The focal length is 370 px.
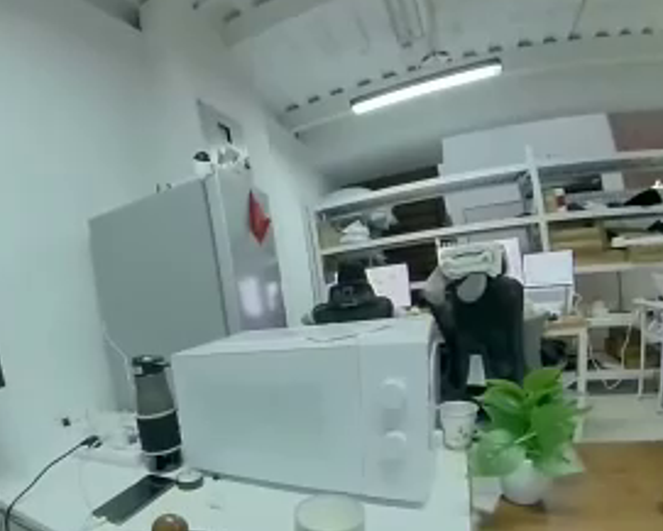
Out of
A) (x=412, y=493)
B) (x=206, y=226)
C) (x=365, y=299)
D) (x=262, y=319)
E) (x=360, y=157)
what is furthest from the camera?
(x=360, y=157)

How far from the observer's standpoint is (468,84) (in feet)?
12.640

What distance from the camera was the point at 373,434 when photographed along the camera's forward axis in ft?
1.763

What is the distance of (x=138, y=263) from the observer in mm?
1139

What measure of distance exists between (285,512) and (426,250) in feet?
13.759

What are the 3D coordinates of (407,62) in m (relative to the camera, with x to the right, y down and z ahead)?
(0.753, -1.788, 3.447)

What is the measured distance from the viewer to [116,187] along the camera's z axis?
1.390m

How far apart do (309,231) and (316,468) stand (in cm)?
319.0

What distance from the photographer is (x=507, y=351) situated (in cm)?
187.5

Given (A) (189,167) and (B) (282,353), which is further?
(A) (189,167)

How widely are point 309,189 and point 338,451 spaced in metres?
3.689

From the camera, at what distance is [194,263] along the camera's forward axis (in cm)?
109.9

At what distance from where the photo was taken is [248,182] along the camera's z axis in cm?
132.1

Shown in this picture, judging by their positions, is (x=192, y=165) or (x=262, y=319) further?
(x=192, y=165)

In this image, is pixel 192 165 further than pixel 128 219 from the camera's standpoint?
Yes

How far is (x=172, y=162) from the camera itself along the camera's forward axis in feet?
5.864

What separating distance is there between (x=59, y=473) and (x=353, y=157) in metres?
4.360

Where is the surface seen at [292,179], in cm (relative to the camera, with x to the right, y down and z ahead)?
(-34.2, -81.0, 363.8)

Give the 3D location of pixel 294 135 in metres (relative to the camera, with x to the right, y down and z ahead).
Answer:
(-0.332, -1.379, 4.077)

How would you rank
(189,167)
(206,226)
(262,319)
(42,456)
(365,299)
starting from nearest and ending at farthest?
(42,456) < (206,226) < (262,319) < (189,167) < (365,299)

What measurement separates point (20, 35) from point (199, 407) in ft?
5.161

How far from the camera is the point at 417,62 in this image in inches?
136.72

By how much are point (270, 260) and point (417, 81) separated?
2.289 m
